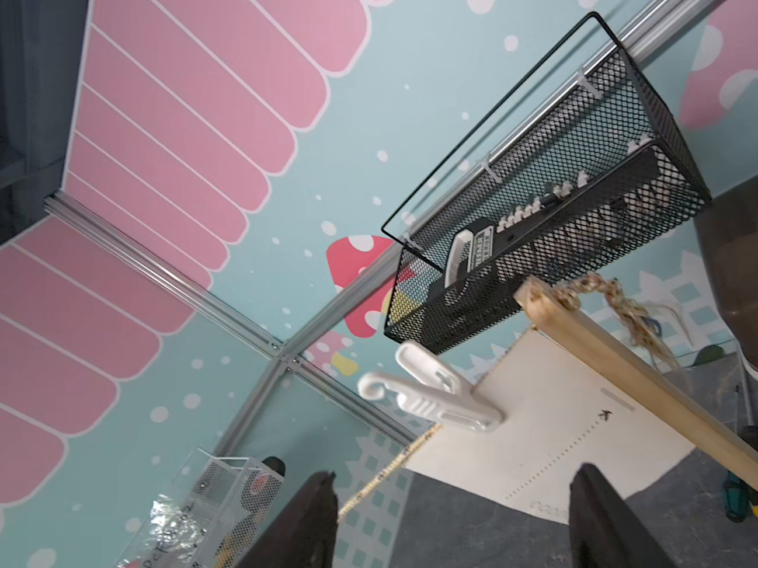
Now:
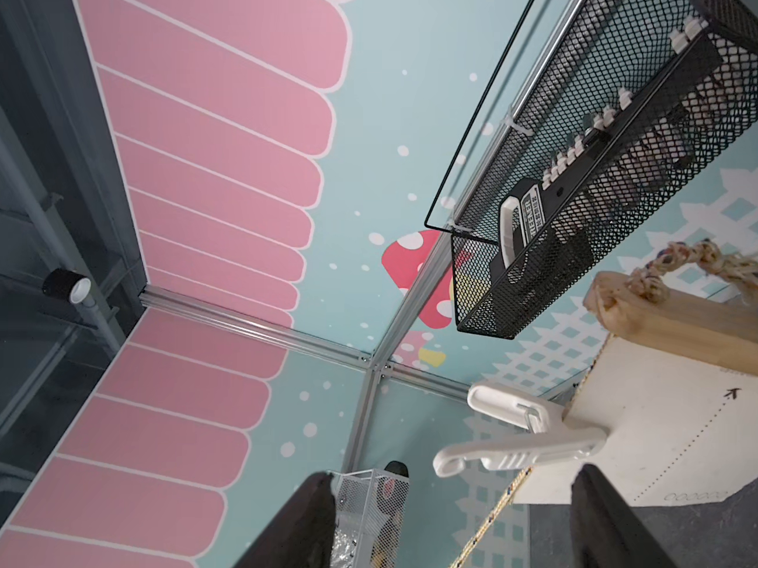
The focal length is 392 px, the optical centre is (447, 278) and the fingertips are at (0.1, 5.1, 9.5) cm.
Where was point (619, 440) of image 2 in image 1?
[510, 429]
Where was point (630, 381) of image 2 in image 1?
[533, 374]
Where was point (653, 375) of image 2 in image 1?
[551, 374]
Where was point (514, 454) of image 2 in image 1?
[426, 399]
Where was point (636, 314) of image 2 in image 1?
[553, 309]
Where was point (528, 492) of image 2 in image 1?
[421, 459]
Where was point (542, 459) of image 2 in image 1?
[447, 416]
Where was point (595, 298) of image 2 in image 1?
[526, 291]
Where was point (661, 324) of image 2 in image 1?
[568, 324]
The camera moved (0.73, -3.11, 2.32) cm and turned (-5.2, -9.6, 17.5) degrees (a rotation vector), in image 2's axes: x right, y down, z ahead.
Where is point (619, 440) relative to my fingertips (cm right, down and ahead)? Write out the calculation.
In image 1: (510, 429)
Lens distortion: small
Without the rotation = (510, 429) rotated by (5.2, 9.6, -17.5) degrees = (615, 360)
Parallax in y = 360 - 440 = -80 px
Pixels from centre = 360 - 278 = 82 px
Depth = (focal length * move down - pixels from centre * move ahead) / parallax = (392 * (-3.11) - 82 * 2.32) / (-80) = (-1219.12 - 190.24) / (-80) = -1409.36 / (-80) = 17.6 cm
Right of the camera: about 7.7 cm
Down from the camera: about 6.8 cm
From the fingertips = (right, down, depth) - fingertips = (7.7, 6.8, 17.6) - (0.1, 5.1, 9.5) = (7.6, 1.7, 8.1) cm
Between the fingers? no
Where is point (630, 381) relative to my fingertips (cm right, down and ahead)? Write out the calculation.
In image 1: (533, 374)
Lens distortion: small
Without the rotation = (533, 374) rotated by (5.2, 9.6, -17.5) degrees = (623, 300)
Parallax in y = 300 - 381 = -81 px
Pixels from centre = 300 - 278 = 22 px
Depth = (focal length * move down - pixels from centre * move ahead) / parallax = (392 * (-3.11) - 22 * 2.32) / (-81) = (-1219.12 - 51.04) / (-81) = -1270.16 / (-81) = 15.7 cm
Right of the camera: about 7.3 cm
Down from the camera: about 3.9 cm
From the fingertips = (right, down, depth) - fingertips = (7.3, 3.9, 15.7) - (0.1, 5.1, 9.5) = (7.2, -1.2, 6.2) cm
Between the fingers? no
